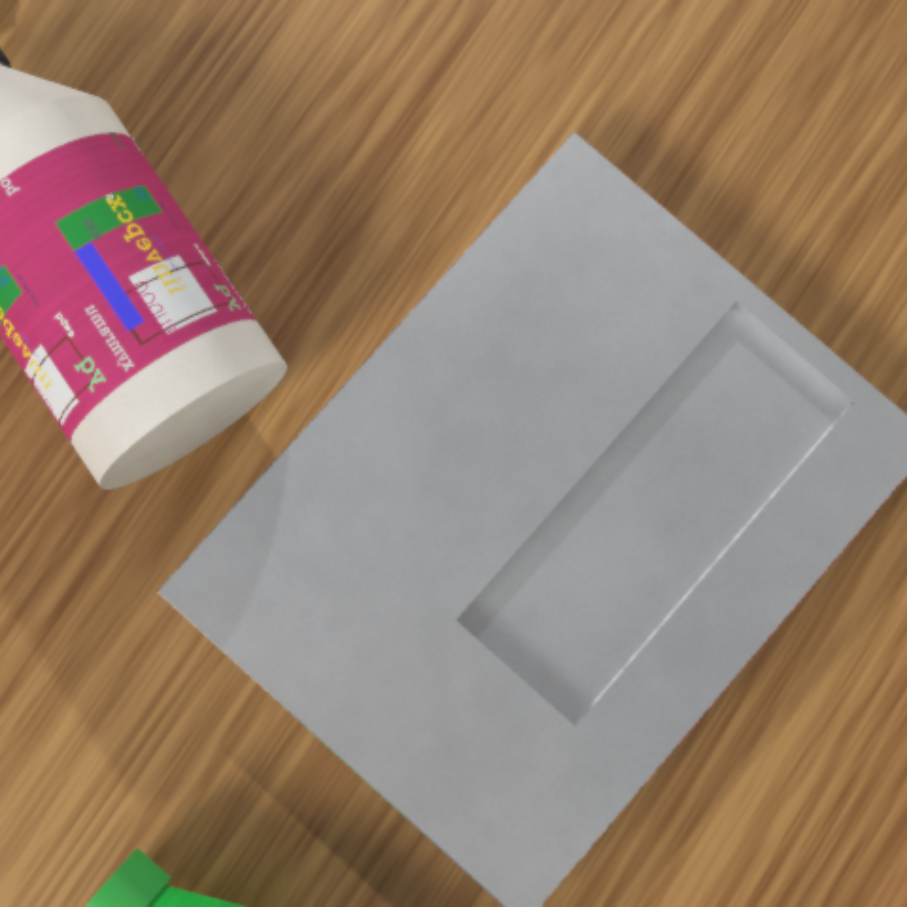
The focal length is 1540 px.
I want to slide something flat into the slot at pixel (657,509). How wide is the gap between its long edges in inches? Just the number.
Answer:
1.9
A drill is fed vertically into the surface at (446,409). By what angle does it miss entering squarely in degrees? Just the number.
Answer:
0
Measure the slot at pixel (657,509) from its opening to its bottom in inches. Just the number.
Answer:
0.3
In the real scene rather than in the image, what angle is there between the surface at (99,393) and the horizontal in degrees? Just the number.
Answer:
30
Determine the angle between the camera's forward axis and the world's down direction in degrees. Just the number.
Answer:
8
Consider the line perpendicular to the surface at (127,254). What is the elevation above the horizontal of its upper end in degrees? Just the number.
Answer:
68
